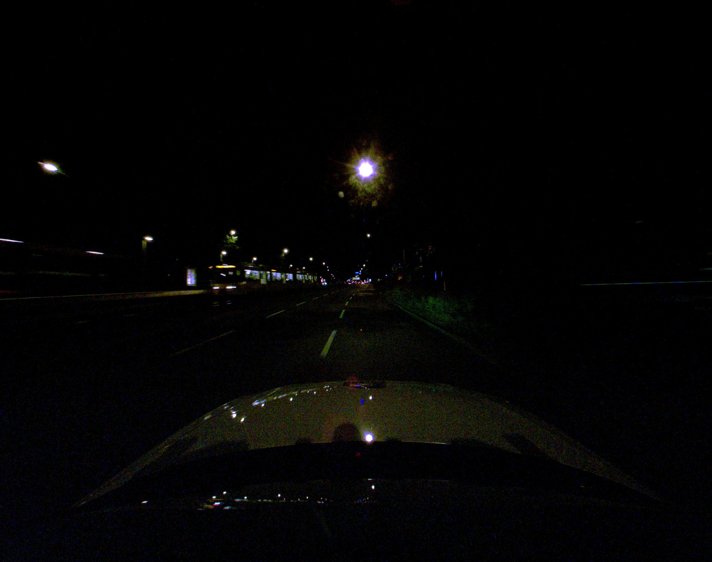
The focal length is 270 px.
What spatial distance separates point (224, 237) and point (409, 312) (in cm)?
4600

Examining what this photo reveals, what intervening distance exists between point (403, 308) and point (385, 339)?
7145 mm

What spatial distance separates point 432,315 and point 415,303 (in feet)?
12.0

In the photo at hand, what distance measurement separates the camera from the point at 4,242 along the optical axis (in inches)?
478

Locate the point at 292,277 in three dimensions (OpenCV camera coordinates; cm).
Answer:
(-1127, -26, 4372)

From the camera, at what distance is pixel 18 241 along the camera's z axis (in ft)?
39.6

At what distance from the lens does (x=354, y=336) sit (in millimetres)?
7480

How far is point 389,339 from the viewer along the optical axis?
7030 millimetres

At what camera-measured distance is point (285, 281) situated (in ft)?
130

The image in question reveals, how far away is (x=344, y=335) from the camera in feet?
25.2

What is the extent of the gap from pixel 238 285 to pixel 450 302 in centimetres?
2128

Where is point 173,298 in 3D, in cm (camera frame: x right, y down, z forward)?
(-1530, 152, 2174)

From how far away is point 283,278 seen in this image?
3840 centimetres

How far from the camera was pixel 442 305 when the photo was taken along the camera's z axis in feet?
34.7

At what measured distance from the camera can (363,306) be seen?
16.3 m

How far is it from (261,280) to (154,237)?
56.3 feet

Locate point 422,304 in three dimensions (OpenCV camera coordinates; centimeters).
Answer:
(297, 118, 1287)
